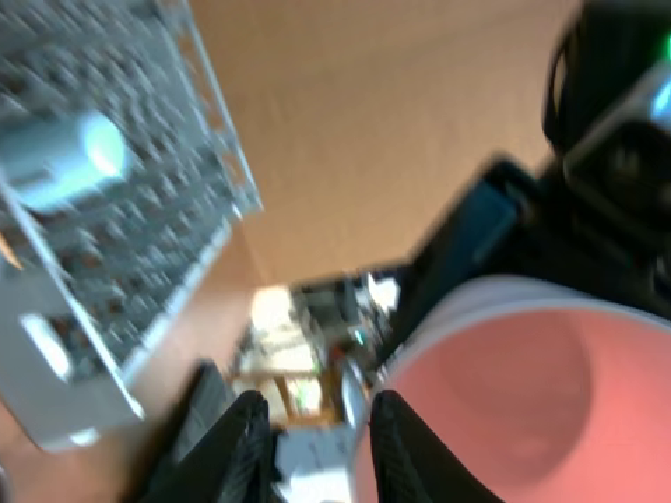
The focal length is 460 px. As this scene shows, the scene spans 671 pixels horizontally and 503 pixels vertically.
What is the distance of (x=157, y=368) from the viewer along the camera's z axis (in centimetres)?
55.7

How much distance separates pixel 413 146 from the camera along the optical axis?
2.899 feet

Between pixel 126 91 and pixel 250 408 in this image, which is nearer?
pixel 250 408

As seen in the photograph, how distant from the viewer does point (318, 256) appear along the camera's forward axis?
0.981 m

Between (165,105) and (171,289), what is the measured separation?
299 mm

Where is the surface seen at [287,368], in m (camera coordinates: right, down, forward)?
(-0.330, 0.790, 3.060)

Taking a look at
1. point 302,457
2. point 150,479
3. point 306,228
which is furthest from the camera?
point 306,228

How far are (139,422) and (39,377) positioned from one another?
0.617 ft

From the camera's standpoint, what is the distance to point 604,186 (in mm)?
163

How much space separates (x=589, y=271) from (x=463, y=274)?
4.8 cm

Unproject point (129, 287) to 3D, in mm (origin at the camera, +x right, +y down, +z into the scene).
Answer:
(-235, 41, 505)

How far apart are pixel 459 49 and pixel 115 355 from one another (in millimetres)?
737

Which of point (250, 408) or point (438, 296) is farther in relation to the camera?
point (438, 296)

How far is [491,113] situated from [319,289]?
9.010 feet

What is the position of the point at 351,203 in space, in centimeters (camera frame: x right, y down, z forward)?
(3.1, -9.8, 93.0)

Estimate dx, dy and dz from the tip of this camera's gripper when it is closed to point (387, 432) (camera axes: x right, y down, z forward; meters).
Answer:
(0.014, -0.003, -0.016)

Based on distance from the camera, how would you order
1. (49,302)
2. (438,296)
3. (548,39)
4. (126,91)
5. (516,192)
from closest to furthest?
1. (438,296)
2. (516,192)
3. (49,302)
4. (126,91)
5. (548,39)

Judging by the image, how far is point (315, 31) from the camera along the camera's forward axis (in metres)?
0.805

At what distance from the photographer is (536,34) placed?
0.796 m

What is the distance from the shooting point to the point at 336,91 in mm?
846

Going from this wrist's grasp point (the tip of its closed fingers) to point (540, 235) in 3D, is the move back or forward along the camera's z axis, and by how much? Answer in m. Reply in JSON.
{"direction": "forward", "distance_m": 0.081}

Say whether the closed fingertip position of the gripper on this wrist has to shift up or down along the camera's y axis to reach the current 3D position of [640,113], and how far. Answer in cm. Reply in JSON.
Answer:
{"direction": "up", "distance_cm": 7.4}

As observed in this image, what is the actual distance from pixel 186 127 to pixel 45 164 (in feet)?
1.217

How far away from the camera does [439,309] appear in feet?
0.505

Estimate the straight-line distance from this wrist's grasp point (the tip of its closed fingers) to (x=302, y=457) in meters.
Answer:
0.373

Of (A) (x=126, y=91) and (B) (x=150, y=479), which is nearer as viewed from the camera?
(B) (x=150, y=479)

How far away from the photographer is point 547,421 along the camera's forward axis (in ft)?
0.482
